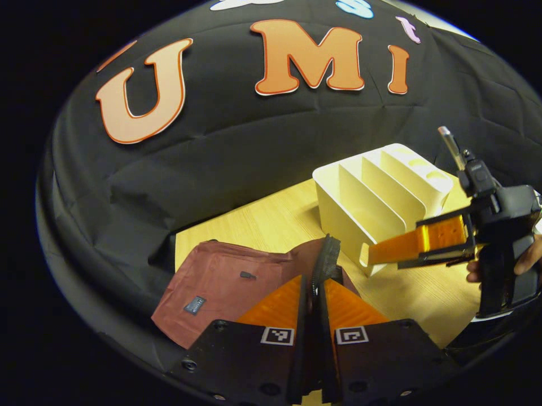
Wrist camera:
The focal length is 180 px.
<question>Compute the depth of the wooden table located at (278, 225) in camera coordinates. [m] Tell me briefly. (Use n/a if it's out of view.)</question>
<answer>About 0.560 meters.</answer>
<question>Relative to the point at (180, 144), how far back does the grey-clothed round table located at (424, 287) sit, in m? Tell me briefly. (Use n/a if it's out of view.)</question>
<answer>n/a</answer>
